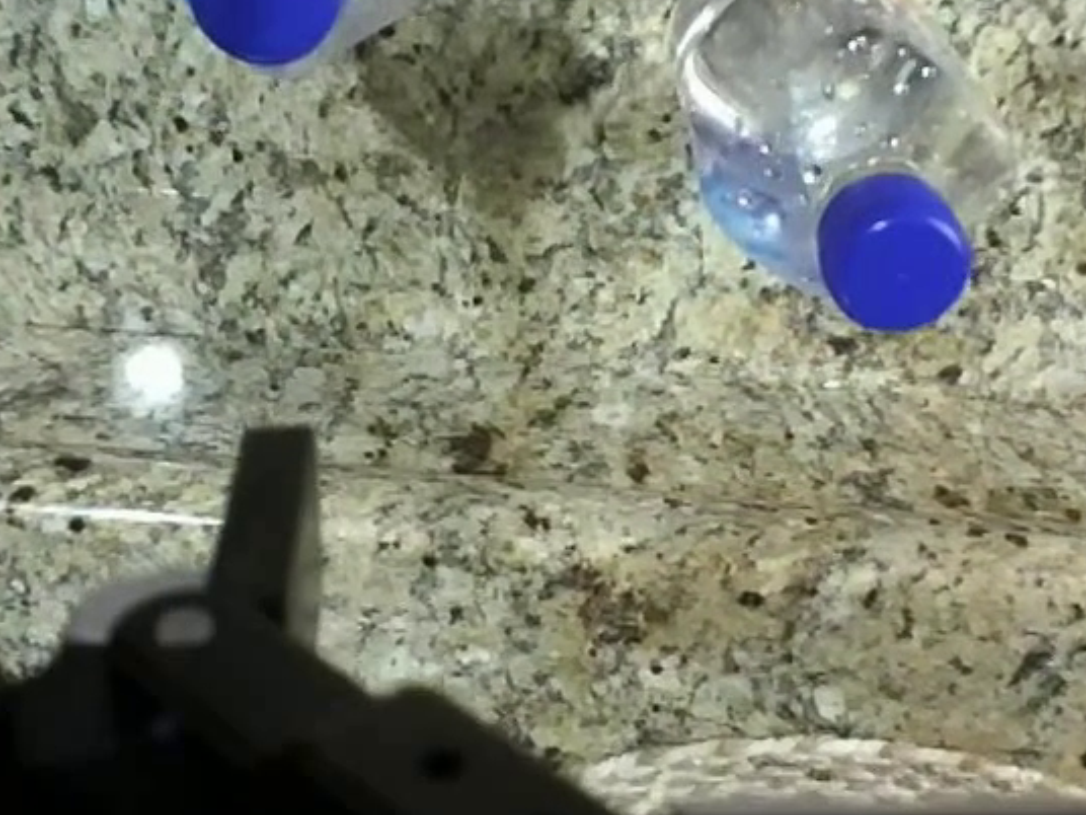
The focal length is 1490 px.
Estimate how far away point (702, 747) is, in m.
0.465
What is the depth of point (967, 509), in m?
0.476
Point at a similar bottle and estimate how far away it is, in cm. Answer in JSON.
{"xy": [843, 132], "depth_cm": 33.5}
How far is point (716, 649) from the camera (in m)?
0.451
